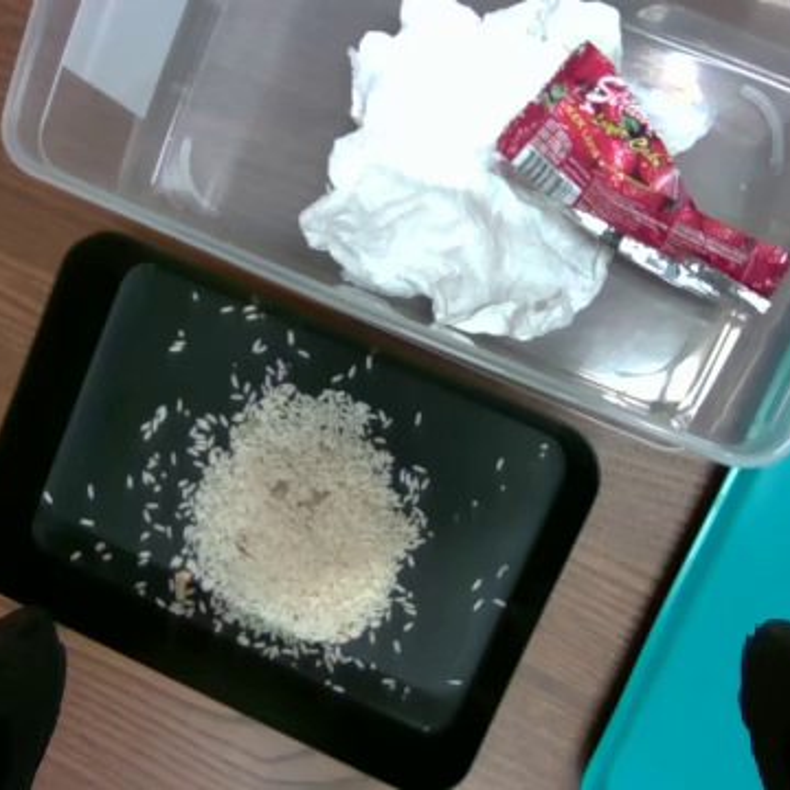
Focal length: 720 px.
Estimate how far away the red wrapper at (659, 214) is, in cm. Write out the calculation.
Real size ≈ 12.6 cm
Opposite edges: (541, 95), (747, 302)
Size in the image = √((747 - 541)² + (302 - 95)²) = 292 px
Distance from the camera = focal length · real size / size in the image = 720 · 12.6 / 292 = 31.1 cm
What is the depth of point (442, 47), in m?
0.321
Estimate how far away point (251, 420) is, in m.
0.369
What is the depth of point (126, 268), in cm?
37.3
